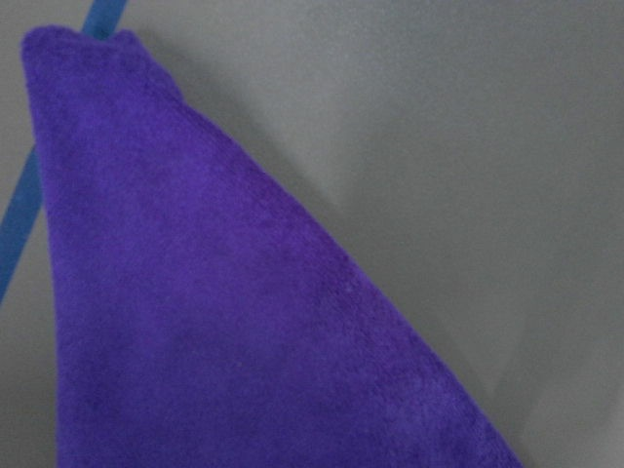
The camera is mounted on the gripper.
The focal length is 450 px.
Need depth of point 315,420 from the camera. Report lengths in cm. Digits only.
15.3
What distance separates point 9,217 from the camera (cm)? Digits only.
15.7
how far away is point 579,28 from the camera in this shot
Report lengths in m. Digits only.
0.159
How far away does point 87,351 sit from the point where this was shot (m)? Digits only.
0.154
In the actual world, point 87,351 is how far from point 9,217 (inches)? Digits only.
2.1
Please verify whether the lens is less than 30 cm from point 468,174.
yes
